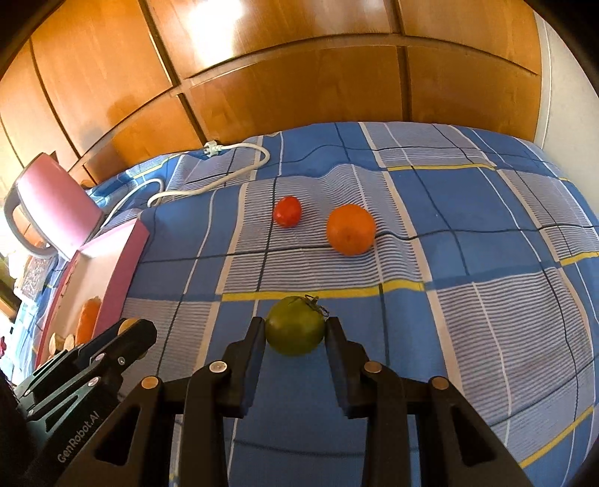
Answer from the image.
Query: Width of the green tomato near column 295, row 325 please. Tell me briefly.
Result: roughly 2.9cm
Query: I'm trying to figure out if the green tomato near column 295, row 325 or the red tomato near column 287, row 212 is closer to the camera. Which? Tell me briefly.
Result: The green tomato is closest.
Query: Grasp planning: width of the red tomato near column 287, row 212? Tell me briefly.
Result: 2.7cm wide.
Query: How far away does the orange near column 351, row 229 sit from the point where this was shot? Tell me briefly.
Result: Estimated at 16.1cm.
